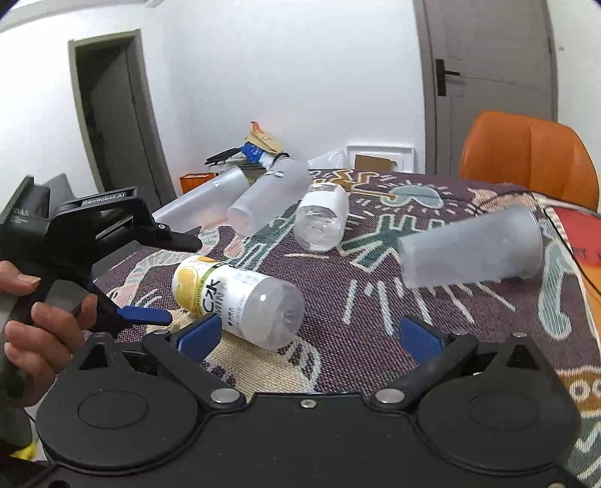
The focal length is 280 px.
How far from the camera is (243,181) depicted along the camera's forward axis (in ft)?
1.591

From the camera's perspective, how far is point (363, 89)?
1587 mm

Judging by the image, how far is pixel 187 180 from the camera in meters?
2.594

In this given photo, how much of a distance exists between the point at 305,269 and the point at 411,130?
5.290 ft

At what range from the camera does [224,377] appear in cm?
21.9

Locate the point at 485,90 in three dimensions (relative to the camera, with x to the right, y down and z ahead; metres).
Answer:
(1.048, -0.928, 1.213)

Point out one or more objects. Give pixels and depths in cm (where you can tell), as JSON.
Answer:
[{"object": "orange chair", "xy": [526, 154], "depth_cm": 61.7}, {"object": "white band", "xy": [323, 200]}]

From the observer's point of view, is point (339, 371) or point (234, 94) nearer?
point (339, 371)

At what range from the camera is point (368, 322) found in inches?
10.05

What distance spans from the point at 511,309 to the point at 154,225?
334 mm

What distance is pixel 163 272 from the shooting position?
1.225 feet

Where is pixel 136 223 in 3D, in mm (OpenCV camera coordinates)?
(-126, -17, 176)

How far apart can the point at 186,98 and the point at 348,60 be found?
155.8 cm

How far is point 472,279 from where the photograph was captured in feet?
0.837

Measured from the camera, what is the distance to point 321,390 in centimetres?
19.9

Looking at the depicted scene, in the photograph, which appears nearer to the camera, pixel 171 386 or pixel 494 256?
pixel 171 386

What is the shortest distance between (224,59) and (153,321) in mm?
2310
